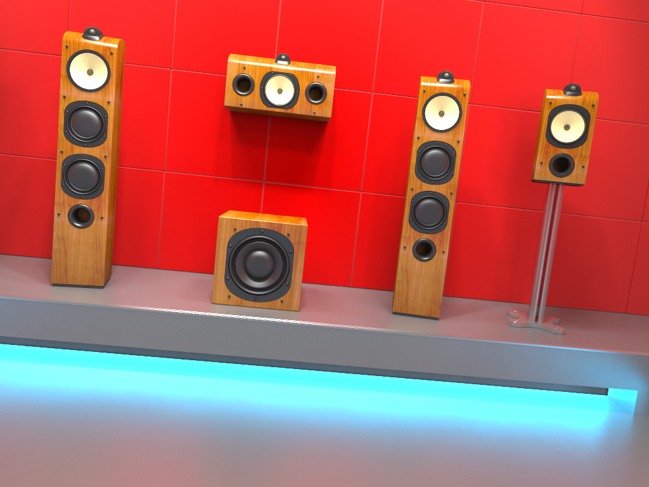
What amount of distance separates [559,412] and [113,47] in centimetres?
226

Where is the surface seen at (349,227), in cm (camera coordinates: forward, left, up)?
(290, -13, 8)

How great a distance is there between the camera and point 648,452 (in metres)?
1.92

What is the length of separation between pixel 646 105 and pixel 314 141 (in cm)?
172

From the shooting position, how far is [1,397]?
1.82 metres

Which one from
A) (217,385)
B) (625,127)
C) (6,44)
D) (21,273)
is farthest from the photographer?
(625,127)

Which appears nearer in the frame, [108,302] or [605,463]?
[605,463]

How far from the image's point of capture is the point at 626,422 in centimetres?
217

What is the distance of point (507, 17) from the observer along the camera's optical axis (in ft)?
9.21

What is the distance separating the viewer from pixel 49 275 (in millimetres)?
2485

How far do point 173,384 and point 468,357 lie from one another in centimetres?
112

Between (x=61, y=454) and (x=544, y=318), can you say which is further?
(x=544, y=318)

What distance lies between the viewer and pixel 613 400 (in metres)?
2.40

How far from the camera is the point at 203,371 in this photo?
2219mm

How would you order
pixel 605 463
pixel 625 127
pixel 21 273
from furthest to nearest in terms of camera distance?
pixel 625 127
pixel 21 273
pixel 605 463

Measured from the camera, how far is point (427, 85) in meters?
2.32

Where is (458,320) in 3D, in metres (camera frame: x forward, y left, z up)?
(2.47, -0.59, -0.34)

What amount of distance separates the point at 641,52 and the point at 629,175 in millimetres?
622

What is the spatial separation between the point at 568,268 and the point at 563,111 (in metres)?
0.99

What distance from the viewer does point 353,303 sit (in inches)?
102

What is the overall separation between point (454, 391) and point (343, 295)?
702mm

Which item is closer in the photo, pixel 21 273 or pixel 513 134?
pixel 21 273

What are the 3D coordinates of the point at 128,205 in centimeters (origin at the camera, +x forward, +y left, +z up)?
(283, 98, 19)
